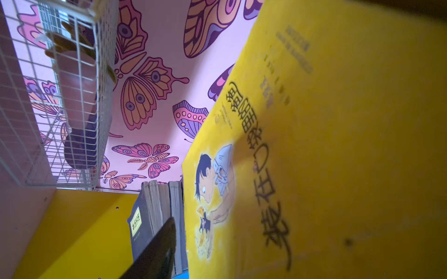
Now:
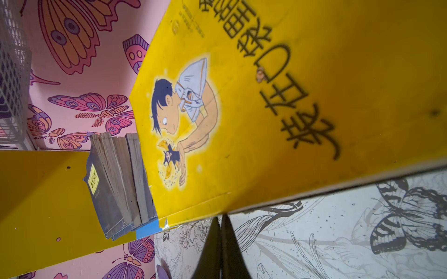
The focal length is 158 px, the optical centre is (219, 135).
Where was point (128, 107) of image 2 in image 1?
[169, 154]
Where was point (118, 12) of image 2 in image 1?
[173, 87]
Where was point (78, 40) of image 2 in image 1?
[142, 107]
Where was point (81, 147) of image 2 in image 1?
[125, 187]
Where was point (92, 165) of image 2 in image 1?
[138, 208]
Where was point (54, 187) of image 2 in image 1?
[104, 225]
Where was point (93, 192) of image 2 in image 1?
[133, 234]
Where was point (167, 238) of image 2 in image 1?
out of view
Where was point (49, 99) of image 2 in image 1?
[112, 148]
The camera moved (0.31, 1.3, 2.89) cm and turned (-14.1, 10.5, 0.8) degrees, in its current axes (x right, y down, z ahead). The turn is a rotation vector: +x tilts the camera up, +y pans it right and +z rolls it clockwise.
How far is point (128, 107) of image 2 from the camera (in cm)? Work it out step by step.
Match in image 1: (169, 154)
Lens distortion: small
Corrected for the turn = (169, 154) rotated by (14.1, -10.5, -0.8) degrees = (135, 116)
Disparity in y = 116 - 107 = 9 px, too small to triangulate
Estimated depth: about 47.0 cm
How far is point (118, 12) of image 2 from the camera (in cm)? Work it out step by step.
Match in image 1: (173, 87)
Lens distortion: small, but non-square pixels can throw off triangulation
Estimated depth: about 25.7 cm
